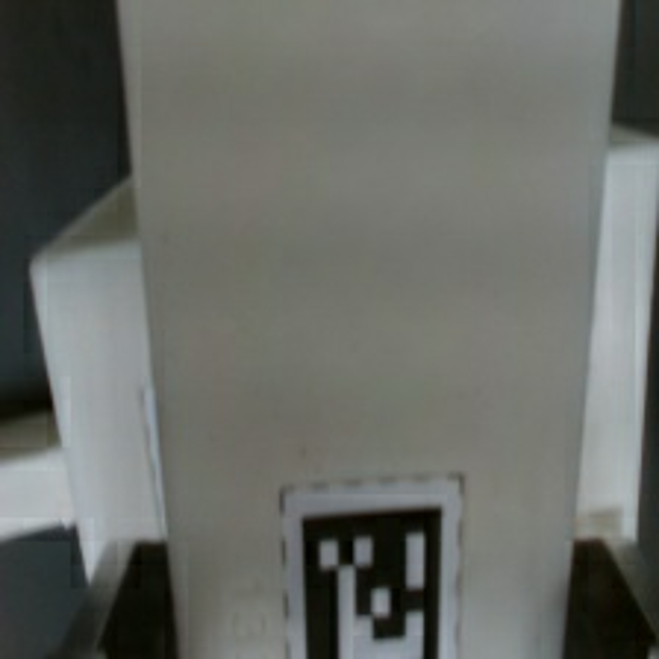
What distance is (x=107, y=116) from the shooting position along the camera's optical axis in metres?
0.21

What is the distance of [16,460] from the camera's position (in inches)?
8.68

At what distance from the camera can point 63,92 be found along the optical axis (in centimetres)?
21.0

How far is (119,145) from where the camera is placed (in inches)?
8.46

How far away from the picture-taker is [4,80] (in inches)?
8.20

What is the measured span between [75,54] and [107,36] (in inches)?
0.61

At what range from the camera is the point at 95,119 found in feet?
0.70

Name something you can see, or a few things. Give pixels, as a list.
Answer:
- panel (354, 266)
- box (83, 354)

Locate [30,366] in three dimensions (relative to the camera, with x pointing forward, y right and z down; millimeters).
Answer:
(232, -151, 12)

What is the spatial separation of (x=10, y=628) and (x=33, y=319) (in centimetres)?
10.6

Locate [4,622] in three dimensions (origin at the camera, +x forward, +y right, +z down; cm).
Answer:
(25.6, -18.3, 9.3)

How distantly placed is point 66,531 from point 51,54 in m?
0.14

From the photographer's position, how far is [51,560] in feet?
0.82

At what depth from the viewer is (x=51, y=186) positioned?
8.57 inches

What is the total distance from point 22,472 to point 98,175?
0.288ft
